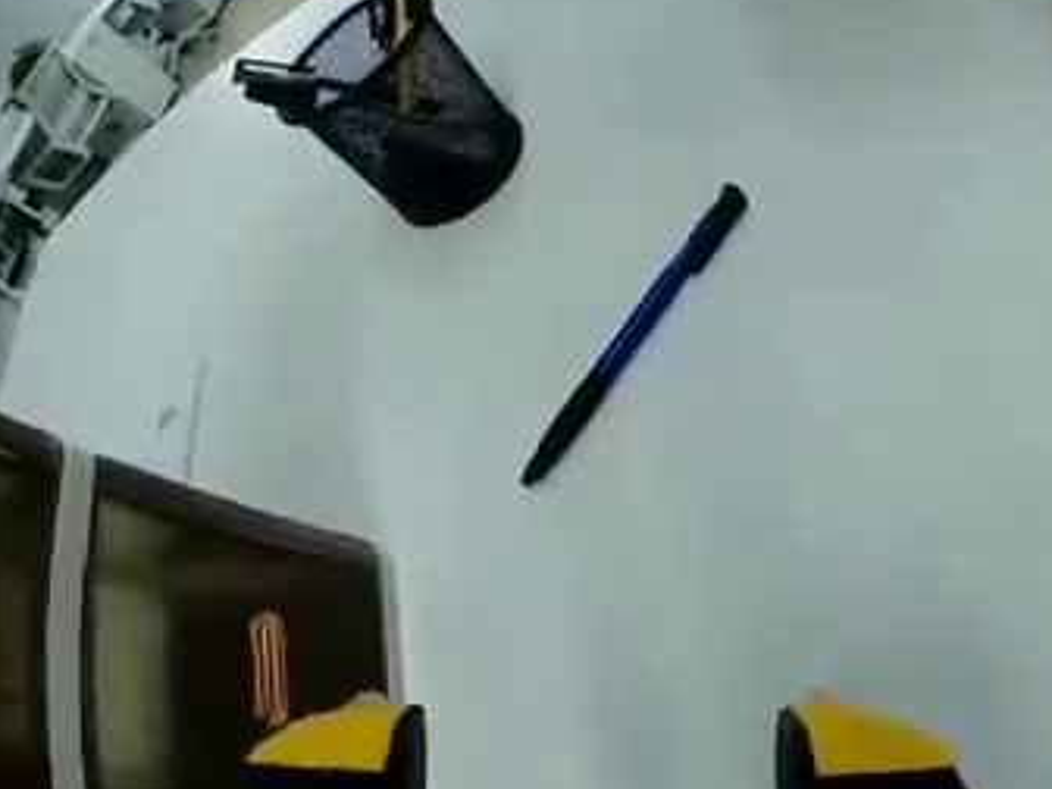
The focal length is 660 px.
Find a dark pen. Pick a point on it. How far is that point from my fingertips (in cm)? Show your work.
Where the fingertips would meet: pixel (589, 653), depth ≈ 12.4 cm
Dark pen: pixel (731, 205), depth ≈ 26.2 cm
Forward = object depth - fingertip depth = 26.2 - 12.4 = 13.8 cm
Right of the fingertips ≈ 5.6 cm
Down from the fingertips ≈ -13.1 cm
Straight-line distance = sqrt(forward^2 + right^2 + down^2) = sqrt(13.8^2 + 5.6^2 + (-13.1)^2) = 19.8 cm
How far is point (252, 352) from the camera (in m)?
0.37
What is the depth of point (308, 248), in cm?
38.3
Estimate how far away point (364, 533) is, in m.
0.28
